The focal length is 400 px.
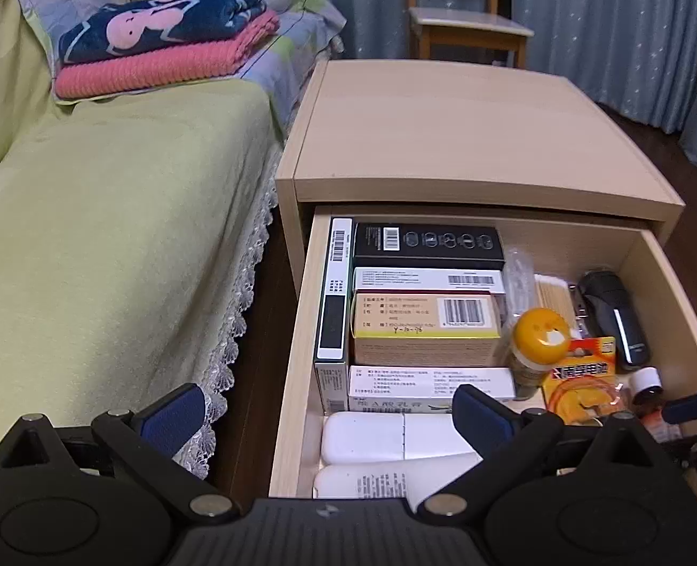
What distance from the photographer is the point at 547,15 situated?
4.131 feet

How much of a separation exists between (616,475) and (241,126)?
2.211ft

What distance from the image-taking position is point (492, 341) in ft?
0.861

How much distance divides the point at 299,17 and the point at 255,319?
105.6 cm

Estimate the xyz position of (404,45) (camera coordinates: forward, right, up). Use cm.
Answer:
(143.8, 23.6, 97.5)

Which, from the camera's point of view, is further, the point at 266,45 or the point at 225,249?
the point at 266,45

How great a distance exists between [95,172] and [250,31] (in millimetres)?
533

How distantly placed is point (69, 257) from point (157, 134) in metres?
0.265

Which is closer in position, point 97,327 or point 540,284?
point 97,327

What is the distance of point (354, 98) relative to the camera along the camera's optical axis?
16.45 inches

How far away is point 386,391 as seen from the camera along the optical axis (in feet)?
0.906

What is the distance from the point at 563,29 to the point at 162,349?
1836mm

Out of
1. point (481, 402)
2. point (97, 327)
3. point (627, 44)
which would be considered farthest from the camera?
point (627, 44)

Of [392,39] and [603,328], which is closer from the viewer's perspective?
[603,328]

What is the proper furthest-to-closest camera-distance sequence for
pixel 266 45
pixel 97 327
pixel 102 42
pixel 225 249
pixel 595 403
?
pixel 266 45
pixel 102 42
pixel 225 249
pixel 97 327
pixel 595 403

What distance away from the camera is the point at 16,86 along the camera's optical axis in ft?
1.944

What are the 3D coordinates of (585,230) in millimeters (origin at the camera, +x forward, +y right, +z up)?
(328, 222, 50)

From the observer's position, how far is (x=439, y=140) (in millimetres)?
345

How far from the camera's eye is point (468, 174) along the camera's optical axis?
1.004ft

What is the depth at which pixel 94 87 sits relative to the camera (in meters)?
0.700

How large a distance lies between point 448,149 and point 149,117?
52.1 centimetres

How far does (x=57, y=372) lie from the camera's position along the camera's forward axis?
0.877 ft

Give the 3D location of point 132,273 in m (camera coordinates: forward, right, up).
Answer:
(0.357, -0.213, 0.011)
